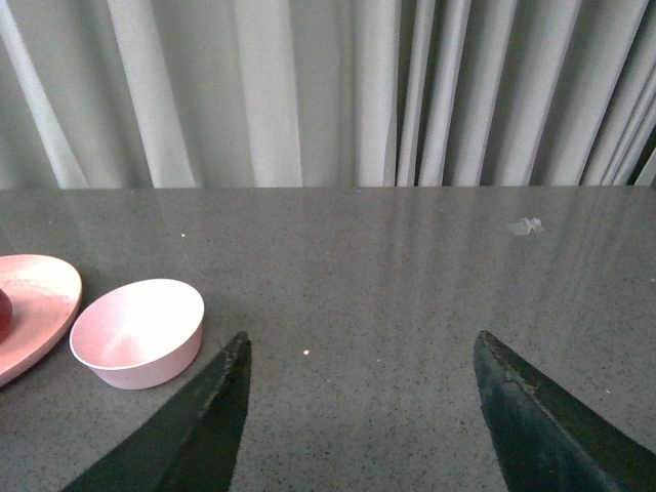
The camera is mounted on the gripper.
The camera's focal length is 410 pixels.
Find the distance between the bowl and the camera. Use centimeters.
42.5 cm.
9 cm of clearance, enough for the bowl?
No.
